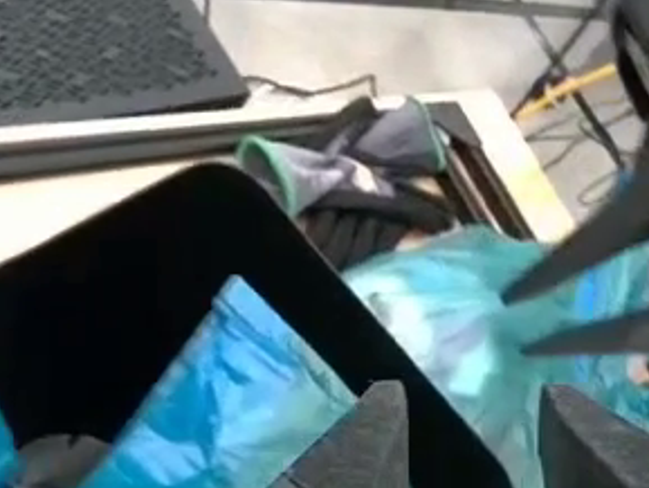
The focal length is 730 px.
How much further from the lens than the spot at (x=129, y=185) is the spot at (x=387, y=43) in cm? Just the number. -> 197.7
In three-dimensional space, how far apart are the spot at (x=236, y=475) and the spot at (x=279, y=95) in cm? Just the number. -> 195.7
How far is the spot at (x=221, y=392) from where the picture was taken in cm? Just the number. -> 19.6
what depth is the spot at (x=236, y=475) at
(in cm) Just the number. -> 19.0
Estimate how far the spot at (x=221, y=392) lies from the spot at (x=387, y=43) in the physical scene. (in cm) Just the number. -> 245.9
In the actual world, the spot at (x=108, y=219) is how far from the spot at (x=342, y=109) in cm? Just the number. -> 45.8
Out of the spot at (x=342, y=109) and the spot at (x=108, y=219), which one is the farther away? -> spot at (x=342, y=109)
